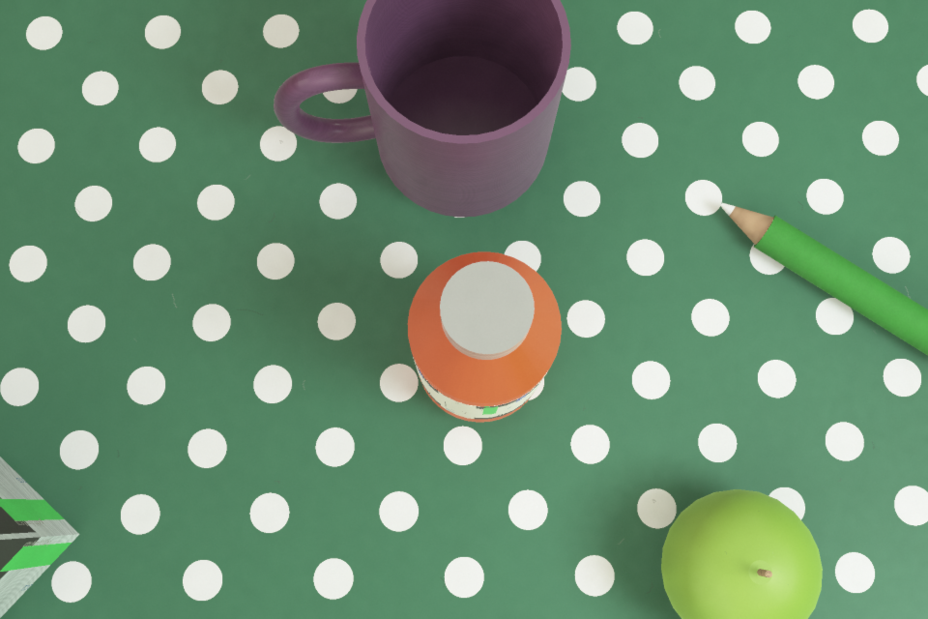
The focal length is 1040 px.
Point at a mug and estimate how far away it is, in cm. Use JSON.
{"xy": [448, 92], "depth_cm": 46.1}
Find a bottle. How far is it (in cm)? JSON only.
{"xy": [483, 335], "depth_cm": 32.7}
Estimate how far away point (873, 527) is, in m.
0.430
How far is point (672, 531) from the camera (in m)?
0.400
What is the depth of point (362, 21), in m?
0.371
